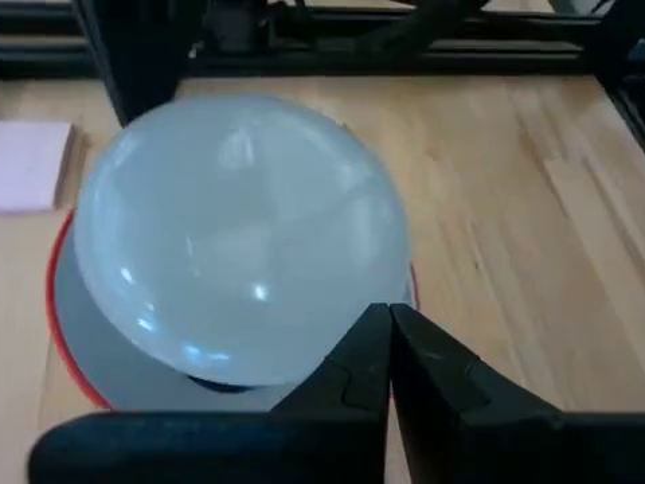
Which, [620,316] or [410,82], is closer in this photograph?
[620,316]

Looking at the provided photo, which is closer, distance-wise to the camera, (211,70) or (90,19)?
(90,19)

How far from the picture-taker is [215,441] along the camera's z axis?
0.034 m

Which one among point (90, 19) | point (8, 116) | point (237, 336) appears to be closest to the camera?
point (237, 336)

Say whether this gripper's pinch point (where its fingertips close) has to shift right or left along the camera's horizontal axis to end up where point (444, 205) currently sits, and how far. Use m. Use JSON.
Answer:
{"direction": "right", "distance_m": 0.078}

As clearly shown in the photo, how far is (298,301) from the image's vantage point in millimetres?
111

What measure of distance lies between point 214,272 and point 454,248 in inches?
9.43

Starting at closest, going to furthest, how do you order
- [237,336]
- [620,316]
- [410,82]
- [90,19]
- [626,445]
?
[626,445], [237,336], [90,19], [620,316], [410,82]

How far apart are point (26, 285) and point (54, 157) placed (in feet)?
0.319

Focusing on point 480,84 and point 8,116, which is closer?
point 8,116

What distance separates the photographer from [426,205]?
1.098 ft

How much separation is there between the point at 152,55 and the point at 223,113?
38 mm

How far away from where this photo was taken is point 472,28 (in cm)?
42.8

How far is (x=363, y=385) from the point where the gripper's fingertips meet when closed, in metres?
0.046

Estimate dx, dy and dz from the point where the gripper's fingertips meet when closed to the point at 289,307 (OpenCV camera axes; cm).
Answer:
(-2.5, -0.4, 0.2)

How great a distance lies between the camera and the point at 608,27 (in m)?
0.410

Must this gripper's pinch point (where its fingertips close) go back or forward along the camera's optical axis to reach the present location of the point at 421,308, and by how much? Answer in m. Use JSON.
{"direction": "forward", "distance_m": 0.182}

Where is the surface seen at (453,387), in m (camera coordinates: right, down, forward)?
(0.019, 0.022, 0.063)

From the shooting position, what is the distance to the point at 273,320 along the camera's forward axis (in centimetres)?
10.8

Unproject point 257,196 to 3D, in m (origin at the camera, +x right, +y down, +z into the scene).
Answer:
(-0.017, -0.012, 0.119)

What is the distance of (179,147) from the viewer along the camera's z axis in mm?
121

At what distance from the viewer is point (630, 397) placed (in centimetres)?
27.0

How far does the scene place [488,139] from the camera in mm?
376

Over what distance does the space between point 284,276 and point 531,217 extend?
286 millimetres

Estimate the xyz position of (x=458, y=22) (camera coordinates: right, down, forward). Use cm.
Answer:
(11.7, -18.9, 36.6)

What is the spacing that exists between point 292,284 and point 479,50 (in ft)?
1.294

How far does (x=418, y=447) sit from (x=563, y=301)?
0.273 m
